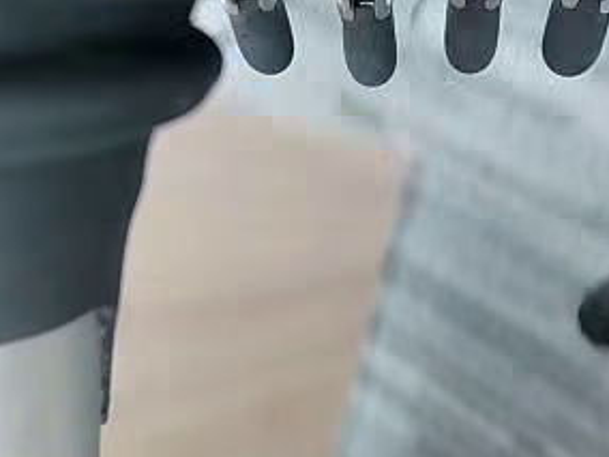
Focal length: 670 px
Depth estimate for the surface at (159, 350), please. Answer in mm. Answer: 435 millimeters, roughly.
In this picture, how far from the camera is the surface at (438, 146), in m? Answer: The surface at (438, 146) sits about 0.703 meters away.
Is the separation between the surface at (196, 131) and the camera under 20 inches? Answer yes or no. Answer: Yes.
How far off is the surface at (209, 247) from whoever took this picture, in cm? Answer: Estimated at 44.1 centimeters.
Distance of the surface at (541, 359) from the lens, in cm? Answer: Roughly 66.5 centimeters.
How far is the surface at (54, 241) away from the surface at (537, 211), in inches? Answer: I'd say 25.3 inches.
